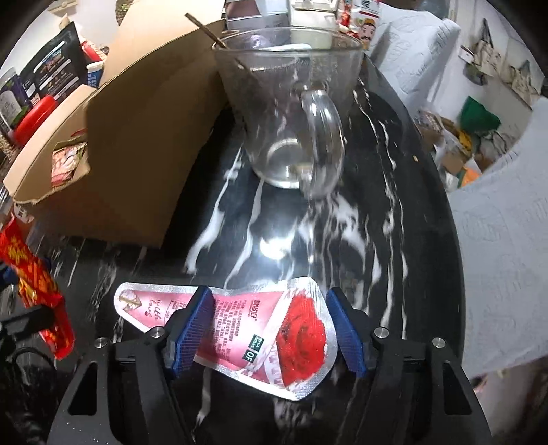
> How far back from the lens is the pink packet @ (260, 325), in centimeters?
11.2 cm
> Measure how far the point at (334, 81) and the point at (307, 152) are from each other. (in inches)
1.9 in
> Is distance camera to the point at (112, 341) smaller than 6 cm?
no
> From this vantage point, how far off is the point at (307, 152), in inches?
4.7 in
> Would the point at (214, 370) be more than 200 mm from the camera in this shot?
no
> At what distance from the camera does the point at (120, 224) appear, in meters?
0.115 m
